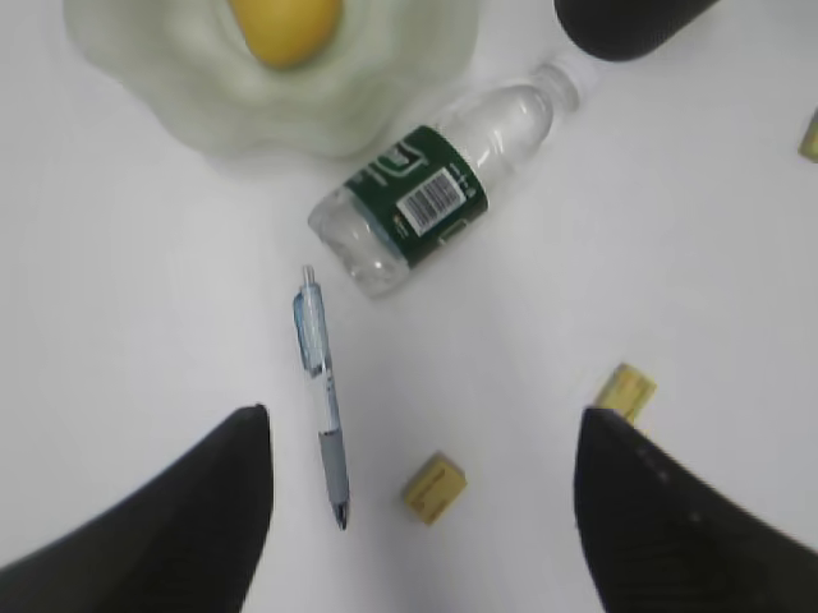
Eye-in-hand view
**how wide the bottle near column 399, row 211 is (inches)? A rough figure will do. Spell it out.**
two inches

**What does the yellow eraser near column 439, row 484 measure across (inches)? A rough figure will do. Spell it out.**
one inch

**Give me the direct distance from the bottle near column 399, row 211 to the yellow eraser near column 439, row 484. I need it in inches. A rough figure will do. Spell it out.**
six inches

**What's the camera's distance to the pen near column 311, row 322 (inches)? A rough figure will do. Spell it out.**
fourteen inches

